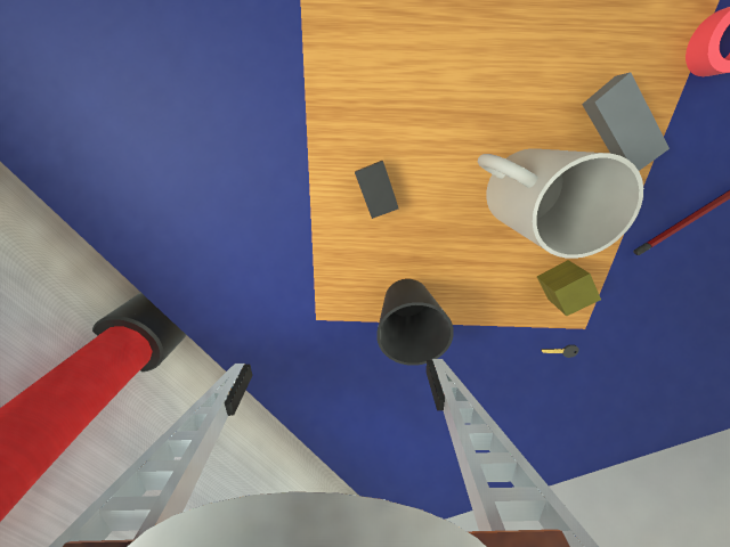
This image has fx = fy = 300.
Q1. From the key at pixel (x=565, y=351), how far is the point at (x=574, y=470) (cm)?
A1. Roughly 26.6 cm.

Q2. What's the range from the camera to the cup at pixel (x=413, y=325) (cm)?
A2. Close to 35.7 cm.

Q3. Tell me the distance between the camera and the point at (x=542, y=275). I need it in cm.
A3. 34.6 cm, roughly.

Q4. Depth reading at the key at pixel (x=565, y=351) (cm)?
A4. 39.3 cm.

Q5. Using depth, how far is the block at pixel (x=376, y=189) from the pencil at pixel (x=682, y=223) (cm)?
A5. Approximately 32.9 cm.

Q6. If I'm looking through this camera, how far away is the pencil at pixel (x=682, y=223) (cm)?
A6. Depth: 31.6 cm.

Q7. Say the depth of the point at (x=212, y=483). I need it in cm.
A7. Depth: 40.4 cm.

